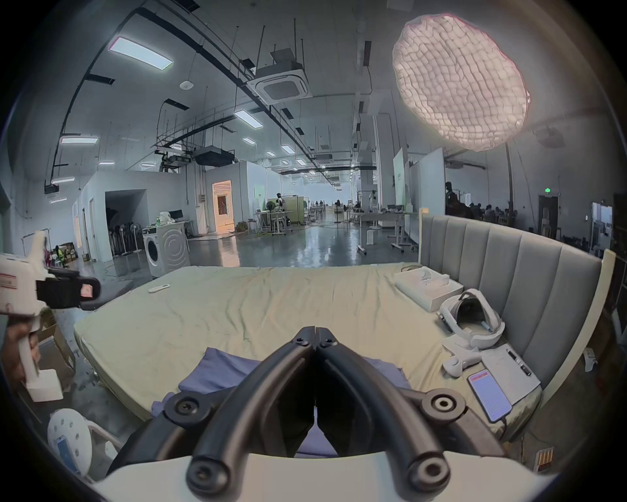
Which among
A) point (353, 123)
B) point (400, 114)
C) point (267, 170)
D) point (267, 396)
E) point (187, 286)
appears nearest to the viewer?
point (267, 396)

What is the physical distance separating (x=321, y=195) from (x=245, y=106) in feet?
14.128

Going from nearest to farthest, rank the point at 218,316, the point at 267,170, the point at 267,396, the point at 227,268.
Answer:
1. the point at 267,396
2. the point at 218,316
3. the point at 227,268
4. the point at 267,170

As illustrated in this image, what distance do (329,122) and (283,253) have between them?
650.0 centimetres

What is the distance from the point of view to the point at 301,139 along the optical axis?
7269mm

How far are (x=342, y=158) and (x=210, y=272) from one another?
7.618 m

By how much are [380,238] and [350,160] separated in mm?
4313

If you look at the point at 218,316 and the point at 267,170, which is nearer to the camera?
the point at 218,316

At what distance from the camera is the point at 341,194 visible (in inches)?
277.09

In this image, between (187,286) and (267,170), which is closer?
(187,286)

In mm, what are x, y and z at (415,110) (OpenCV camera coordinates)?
(672, -927, 879)

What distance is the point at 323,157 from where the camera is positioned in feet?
23.408

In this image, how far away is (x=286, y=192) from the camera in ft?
23.990

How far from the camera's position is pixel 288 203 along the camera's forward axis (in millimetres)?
7038

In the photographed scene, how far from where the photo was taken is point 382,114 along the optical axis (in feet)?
16.098

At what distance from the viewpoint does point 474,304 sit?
48.7cm

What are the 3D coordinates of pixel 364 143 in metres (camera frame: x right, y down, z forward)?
(2.005, -4.244, 6.423)

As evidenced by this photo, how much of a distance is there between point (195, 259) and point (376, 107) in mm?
5810

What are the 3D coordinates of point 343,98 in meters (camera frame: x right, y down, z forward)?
(1.054, -5.463, 5.154)

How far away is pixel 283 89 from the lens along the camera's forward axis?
2619mm

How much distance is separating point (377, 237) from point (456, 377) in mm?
4545

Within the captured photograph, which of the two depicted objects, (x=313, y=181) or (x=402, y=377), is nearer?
(x=402, y=377)

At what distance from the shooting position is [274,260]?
3330mm
